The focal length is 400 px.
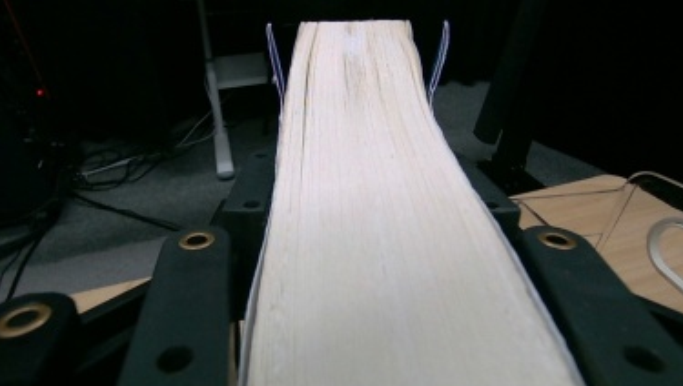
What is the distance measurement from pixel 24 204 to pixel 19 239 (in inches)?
4.66

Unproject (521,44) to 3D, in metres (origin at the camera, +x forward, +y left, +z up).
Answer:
(1.261, -0.571, 0.471)

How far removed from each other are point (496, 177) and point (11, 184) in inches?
65.53

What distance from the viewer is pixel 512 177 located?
4.962 feet

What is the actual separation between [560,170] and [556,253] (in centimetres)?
180.9

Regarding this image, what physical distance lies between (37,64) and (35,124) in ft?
0.862

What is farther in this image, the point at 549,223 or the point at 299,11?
the point at 299,11

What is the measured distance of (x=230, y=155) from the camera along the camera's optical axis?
5.576 ft

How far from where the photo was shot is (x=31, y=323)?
53 mm

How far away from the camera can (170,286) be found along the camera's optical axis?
0.061 meters

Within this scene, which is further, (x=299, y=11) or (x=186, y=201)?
(x=186, y=201)

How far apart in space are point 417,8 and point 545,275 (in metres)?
2.327

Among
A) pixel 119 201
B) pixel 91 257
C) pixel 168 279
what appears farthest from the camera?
pixel 119 201

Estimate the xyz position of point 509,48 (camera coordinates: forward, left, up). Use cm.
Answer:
(130.8, -55.1, 47.7)

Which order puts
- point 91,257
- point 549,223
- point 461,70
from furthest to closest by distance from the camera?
point 461,70
point 91,257
point 549,223

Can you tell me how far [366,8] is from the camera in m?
1.418

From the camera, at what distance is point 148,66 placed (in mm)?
1339

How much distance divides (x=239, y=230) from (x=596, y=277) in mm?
64

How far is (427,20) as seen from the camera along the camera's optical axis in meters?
2.197

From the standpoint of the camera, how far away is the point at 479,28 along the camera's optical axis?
2269 millimetres

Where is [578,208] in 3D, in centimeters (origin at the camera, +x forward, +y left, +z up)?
(46.7, -27.5, -1.8)

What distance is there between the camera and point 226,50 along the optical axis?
5.763ft

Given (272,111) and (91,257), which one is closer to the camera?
(91,257)
